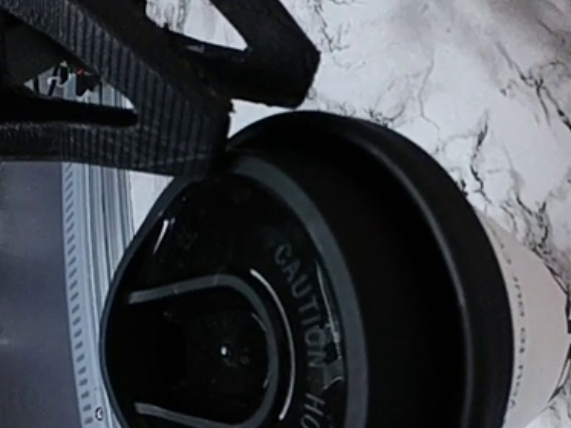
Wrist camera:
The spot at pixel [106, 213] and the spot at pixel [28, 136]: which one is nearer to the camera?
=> spot at pixel [28, 136]
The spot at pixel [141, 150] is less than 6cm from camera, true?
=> nope
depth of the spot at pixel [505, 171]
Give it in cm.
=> 18.3
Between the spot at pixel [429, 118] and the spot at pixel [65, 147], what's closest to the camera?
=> spot at pixel [65, 147]
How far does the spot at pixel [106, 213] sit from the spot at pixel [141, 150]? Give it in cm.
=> 34.3
